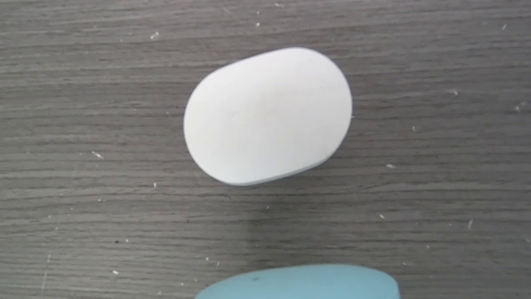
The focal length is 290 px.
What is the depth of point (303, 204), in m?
0.120
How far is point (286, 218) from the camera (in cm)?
12.0
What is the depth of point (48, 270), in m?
0.129
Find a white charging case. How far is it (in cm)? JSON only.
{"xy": [268, 112], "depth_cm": 9.7}
